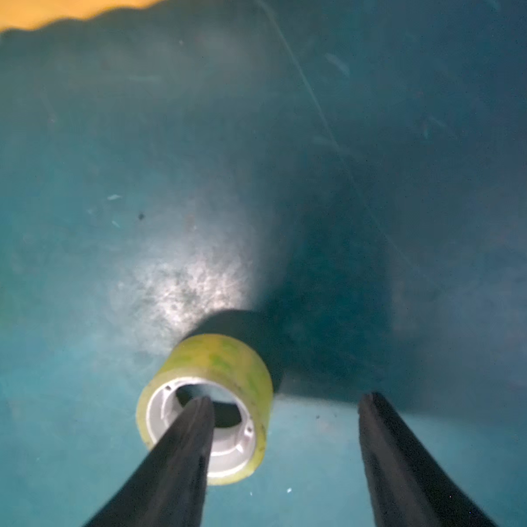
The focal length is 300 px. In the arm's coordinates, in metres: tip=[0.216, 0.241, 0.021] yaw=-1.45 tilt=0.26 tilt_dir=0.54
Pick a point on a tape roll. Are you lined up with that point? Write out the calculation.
Tape roll: at (213, 366)
Where the gripper would land: (280, 411)
Offset right in the picture ≈ -0.020 m
Offset up in the picture ≈ 0.021 m
Picture right, in the arm's axes = (cos(yaw), sin(yaw)) = (cos(-1.45), sin(-1.45)) = (0.121, -0.993)
Picture up, in the arm's axes = (-sin(yaw), cos(yaw)) = (0.993, 0.121)
Move = offset right × picture right + offset up × picture up = -0.020 × (0.121, -0.993) + 0.021 × (0.993, 0.121) = (0.018, 0.022) m
New position = tip + move = (0.216, 0.241) + (0.018, 0.022) = (0.234, 0.263) m
Length of the move = √(0.018² + 0.022²) = 0.028 m
Lined up (within 0.02 m)? 0.028 ≥ 0.02, so no
